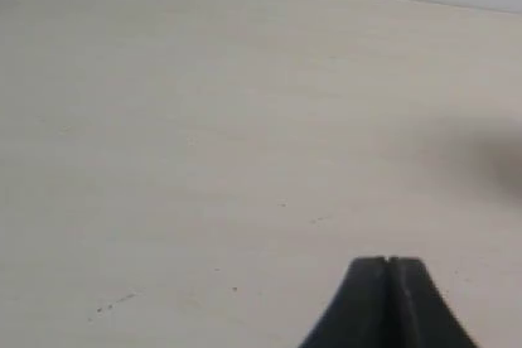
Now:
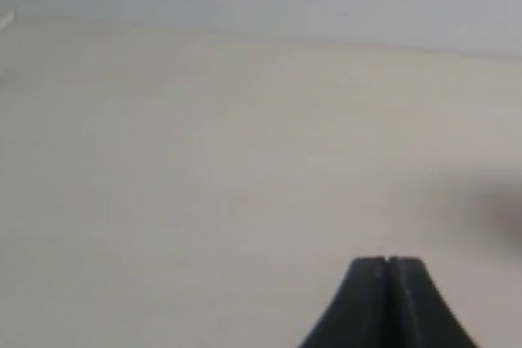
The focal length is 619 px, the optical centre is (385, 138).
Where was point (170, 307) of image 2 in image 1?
[166, 241]
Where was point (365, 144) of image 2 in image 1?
[362, 89]
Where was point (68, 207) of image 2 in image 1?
[62, 140]
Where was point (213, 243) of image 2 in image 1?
[209, 181]
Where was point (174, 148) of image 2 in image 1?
[169, 85]
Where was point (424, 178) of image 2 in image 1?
[421, 125]
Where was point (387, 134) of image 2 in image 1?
[385, 80]
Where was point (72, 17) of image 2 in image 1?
out of view
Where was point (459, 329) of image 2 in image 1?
on the gripper
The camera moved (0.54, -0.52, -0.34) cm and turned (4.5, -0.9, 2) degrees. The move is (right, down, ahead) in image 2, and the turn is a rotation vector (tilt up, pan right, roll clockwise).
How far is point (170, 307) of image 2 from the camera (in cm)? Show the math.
In image 1: (166, 241)
Lens distortion: small
Corrected for the turn = (166, 241) rotated by (-4.5, 0.9, -2) degrees = (178, 299)
Shift in x = 178 − 170 = 8 px, too small to triangulate
Estimated depth ≈ 35.4 cm
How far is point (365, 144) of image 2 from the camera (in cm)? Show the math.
In image 1: (362, 89)
Lens distortion: small
Corrected for the turn = (362, 89) rotated by (-4.5, 0.9, -2) degrees = (371, 138)
Shift in x = 371 − 365 = 6 px, too small to triangulate
Estimated depth ≈ 51.7 cm
